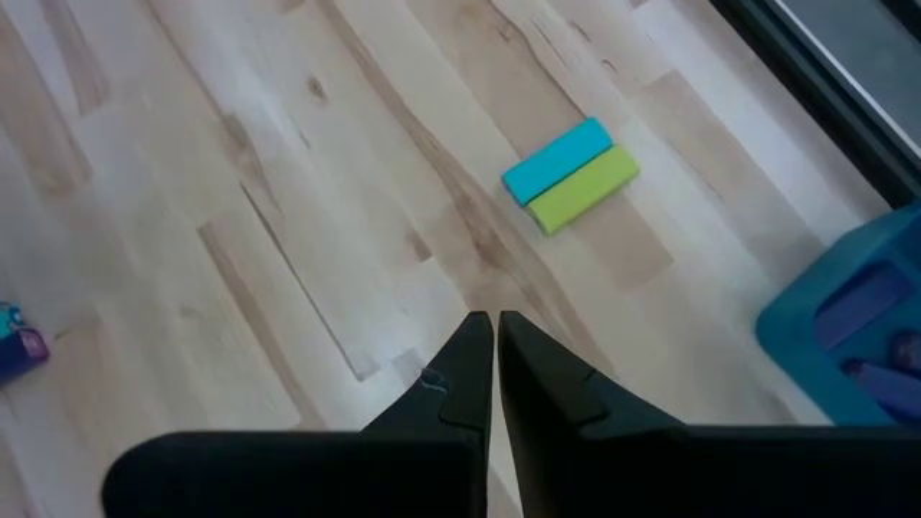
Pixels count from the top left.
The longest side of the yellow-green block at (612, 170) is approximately 8 cm.
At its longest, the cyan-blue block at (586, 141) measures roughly 8 cm.
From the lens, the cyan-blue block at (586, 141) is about 31 cm away.
